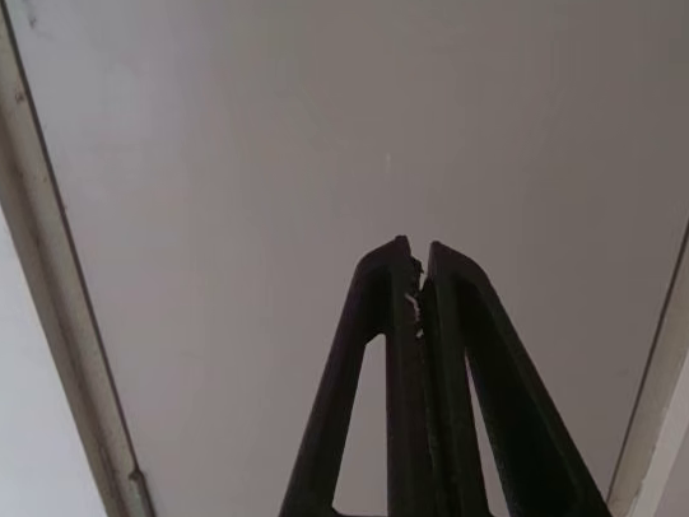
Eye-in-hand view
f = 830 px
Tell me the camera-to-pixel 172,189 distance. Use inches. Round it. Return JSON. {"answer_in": 25}
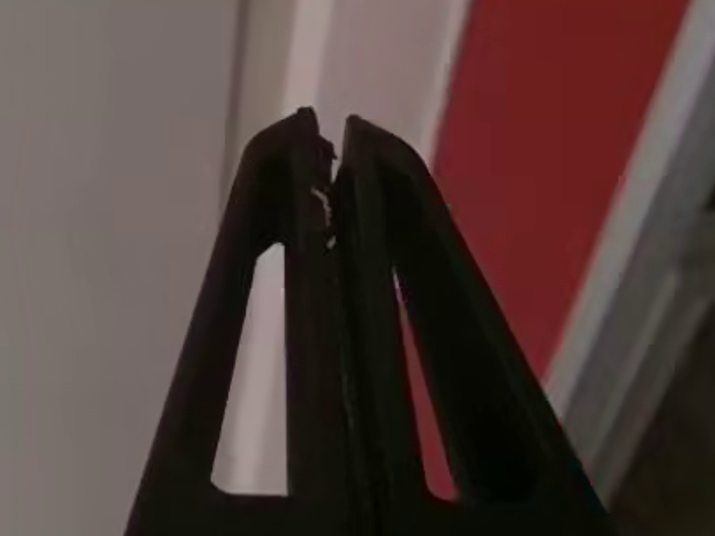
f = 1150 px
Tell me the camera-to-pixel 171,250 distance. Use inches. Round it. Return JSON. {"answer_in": 29}
